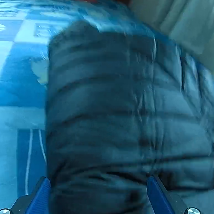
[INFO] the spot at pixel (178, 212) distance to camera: 66 mm
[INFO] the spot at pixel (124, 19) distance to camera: 1023 mm
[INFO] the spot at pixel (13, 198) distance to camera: 128 mm
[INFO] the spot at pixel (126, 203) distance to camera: 102 mm
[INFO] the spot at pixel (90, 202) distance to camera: 99 mm
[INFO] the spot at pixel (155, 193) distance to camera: 91 mm
